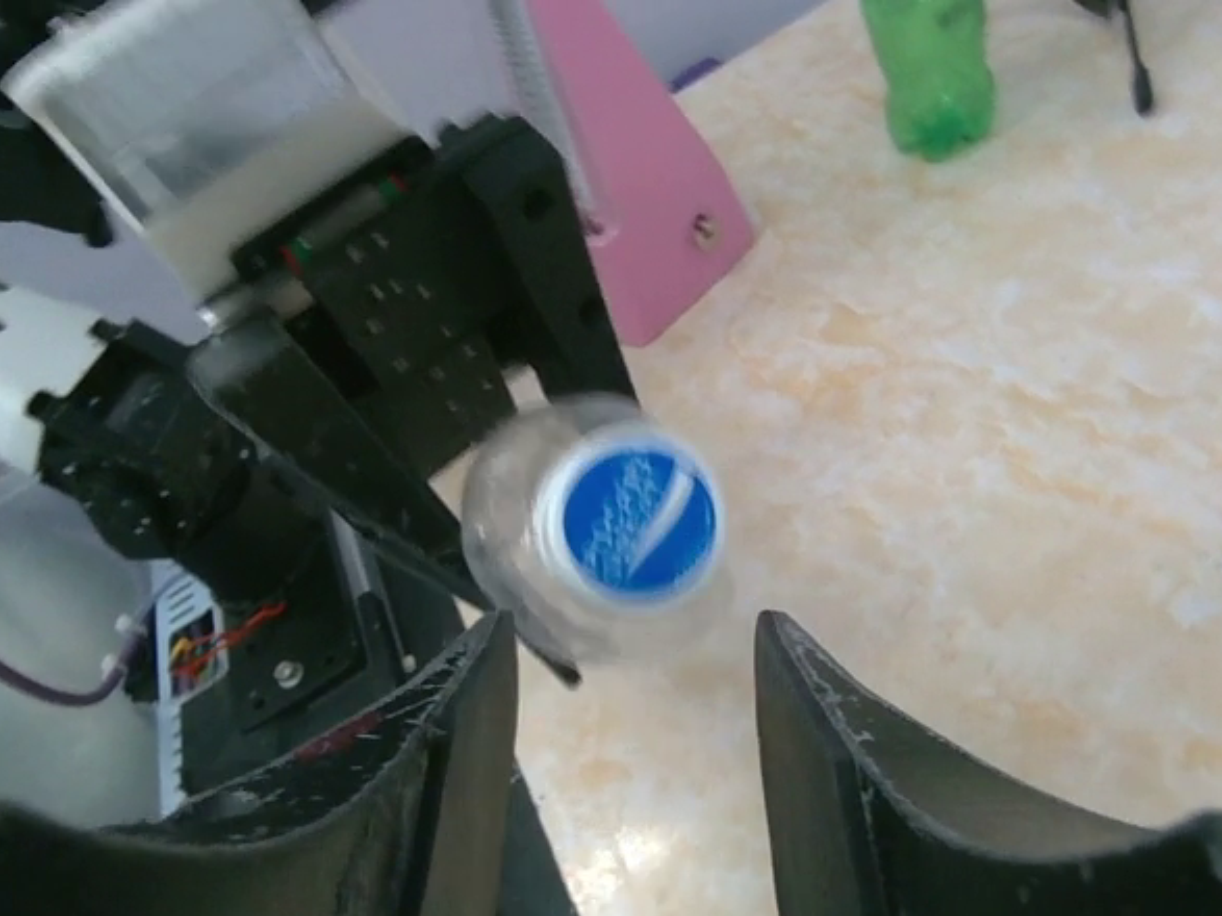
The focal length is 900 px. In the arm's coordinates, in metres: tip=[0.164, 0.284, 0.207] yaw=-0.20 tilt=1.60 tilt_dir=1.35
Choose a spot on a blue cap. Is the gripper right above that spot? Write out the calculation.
Blue cap: pixel (627, 511)
Going straight down, the gripper lands at: (638, 629)
Offset right in the picture ≈ 0.005 m
Offset up in the picture ≈ 0.010 m
Picture right, in the arm's axes = (cos(yaw), sin(yaw)) = (cos(-0.20), sin(-0.20)) = (0.980, -0.199)
Picture up, in the arm's axes = (-sin(yaw), cos(yaw)) = (0.199, 0.980)
Move = offset right × picture right + offset up × picture up = 0.005 × (0.980, -0.199) + 0.010 × (0.199, 0.980) = (0.007, 0.009) m
Target = tip + move = (0.164, 0.284) + (0.007, 0.009) = (0.171, 0.293) m
Length of the move = √(0.007² + 0.009²) = 0.011 m
Lined up (within 0.02 m)? 0.011 < 0.02, so yes
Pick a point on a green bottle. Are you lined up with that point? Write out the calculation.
Green bottle: pixel (939, 82)
Going straight down, the gripper lands at: (638, 629)
Offset right in the picture ≈ 0.122 m
Offset up in the picture ≈ 0.411 m
Picture right, in the arm's axes = (cos(yaw), sin(yaw)) = (cos(-0.20), sin(-0.20)) = (0.980, -0.199)
Picture up, in the arm's axes = (-sin(yaw), cos(yaw)) = (0.199, 0.980)
Move = offset right × picture right + offset up × picture up = 0.122 × (0.980, -0.199) + 0.411 × (0.199, 0.980) = (0.201, 0.379) m
Target = tip + move = (0.164, 0.284) + (0.201, 0.379) = (0.365, 0.663) m
Length of the move = √(0.201² + 0.379²) = 0.429 m
Lined up (within 0.02 m)? 0.429 ≥ 0.02, so no
